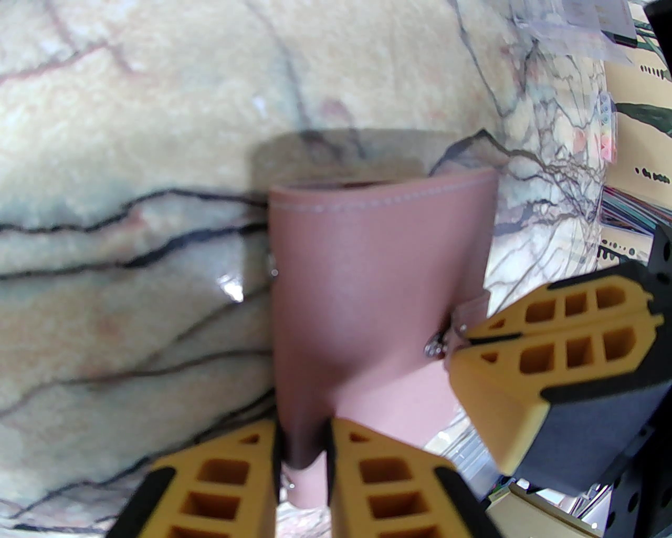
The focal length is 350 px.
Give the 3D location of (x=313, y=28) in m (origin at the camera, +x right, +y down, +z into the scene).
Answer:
(0.002, -0.051, 0.065)

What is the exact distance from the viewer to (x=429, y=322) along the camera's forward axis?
0.093 m

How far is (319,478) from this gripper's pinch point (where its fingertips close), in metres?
0.026

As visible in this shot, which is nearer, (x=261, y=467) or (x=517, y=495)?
(x=261, y=467)

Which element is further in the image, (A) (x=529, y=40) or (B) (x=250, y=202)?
(A) (x=529, y=40)

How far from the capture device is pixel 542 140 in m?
0.151

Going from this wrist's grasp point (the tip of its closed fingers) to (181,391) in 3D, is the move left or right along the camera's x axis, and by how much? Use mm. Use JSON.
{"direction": "left", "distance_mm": 23}

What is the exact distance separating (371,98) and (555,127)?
0.169 metres

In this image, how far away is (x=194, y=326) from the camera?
0.070m

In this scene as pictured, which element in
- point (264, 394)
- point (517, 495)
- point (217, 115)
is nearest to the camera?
point (217, 115)

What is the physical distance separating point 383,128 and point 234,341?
6.3 cm

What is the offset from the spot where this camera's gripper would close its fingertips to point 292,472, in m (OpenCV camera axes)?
(0.002, 0.017, -0.003)

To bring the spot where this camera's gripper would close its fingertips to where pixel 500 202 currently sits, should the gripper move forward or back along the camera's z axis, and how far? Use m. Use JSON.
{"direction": "forward", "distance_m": 0.041}

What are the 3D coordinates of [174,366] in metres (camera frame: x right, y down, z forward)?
(-0.028, 0.023, 0.070)

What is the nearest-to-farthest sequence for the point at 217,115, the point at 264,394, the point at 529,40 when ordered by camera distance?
the point at 217,115
the point at 264,394
the point at 529,40

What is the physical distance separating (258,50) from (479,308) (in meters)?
0.099

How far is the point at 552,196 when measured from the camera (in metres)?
0.180

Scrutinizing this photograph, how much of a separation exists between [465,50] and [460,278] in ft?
0.259

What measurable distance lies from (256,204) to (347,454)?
0.057 meters

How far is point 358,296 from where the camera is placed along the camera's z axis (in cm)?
7.3

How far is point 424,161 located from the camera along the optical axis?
96 millimetres

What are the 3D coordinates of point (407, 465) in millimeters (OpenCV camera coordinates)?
(22, 44, 62)

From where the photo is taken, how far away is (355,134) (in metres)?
0.080

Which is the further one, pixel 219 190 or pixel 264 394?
pixel 264 394

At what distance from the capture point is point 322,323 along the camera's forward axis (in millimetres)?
71

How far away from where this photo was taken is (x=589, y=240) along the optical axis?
0.331 m

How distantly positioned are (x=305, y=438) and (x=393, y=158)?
7.7cm
